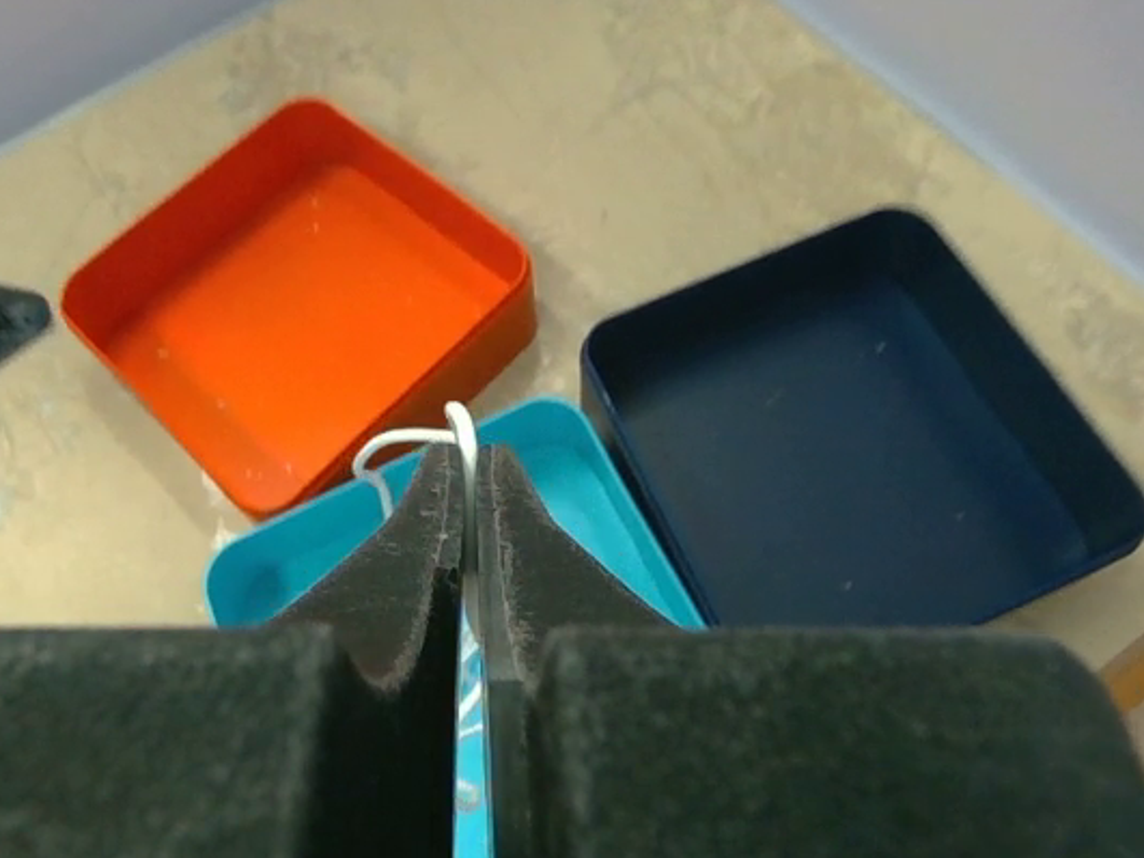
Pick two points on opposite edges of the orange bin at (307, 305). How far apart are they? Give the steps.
Real size ≈ 19.5 cm
Edge pixels: (166, 424), (447, 190)
Apparent size = √((447 - 166)² + (424 - 190)²) = 366 px
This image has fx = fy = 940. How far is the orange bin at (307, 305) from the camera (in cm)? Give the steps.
Distance from the camera = focal length · real size / apparent size = 940 · 19.5 / 366 = 50.1 cm
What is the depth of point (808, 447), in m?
0.455
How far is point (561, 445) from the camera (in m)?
0.462
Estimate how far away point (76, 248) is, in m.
0.564
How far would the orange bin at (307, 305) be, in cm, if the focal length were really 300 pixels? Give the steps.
Distance from the camera = focal length · real size / apparent size = 300 · 19.5 / 366 = 16.0 cm
